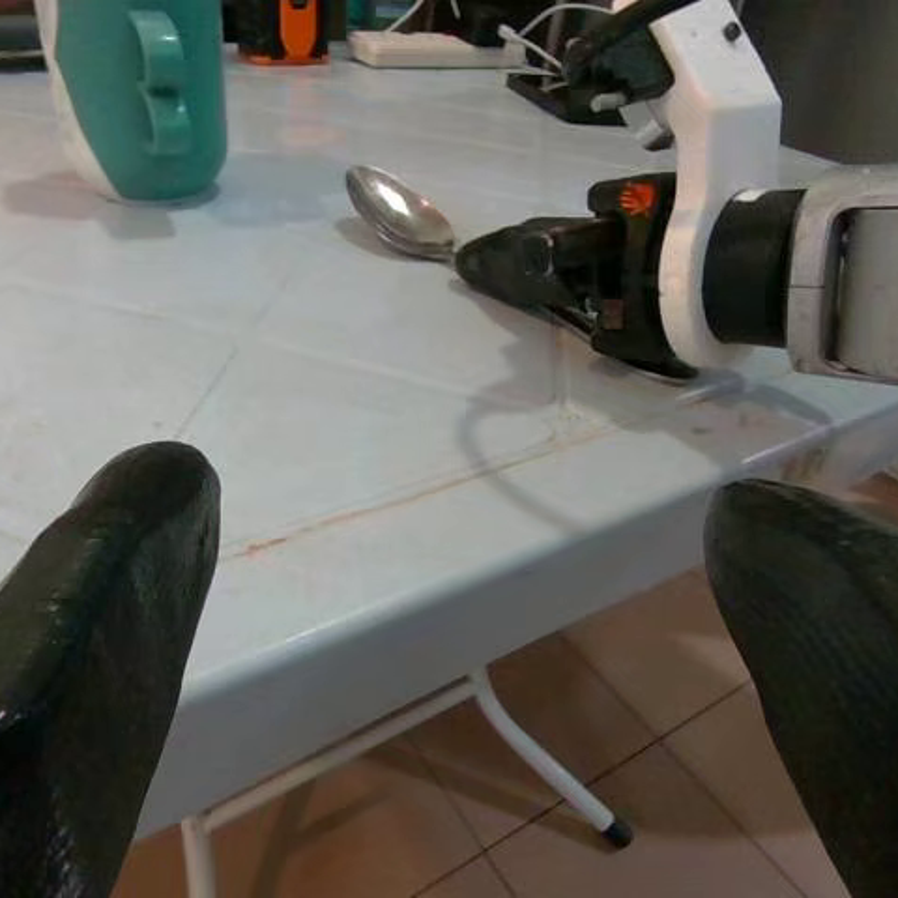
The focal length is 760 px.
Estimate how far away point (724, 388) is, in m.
0.269
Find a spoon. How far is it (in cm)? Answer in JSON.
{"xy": [408, 223], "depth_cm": 34.0}
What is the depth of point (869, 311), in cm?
19.5
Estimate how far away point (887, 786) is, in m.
0.064
